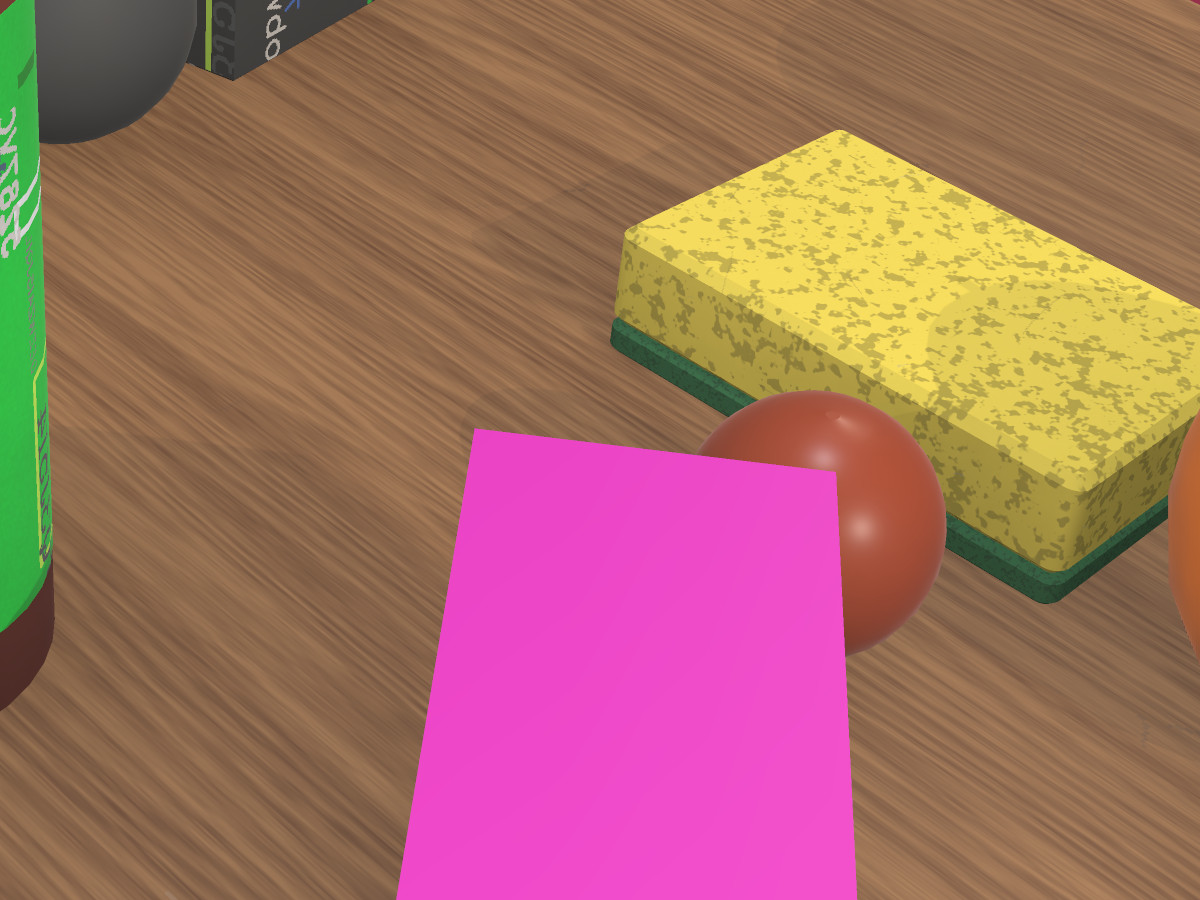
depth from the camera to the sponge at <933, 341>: 409 millimetres
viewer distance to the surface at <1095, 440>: 390 millimetres
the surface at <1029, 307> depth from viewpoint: 422 millimetres
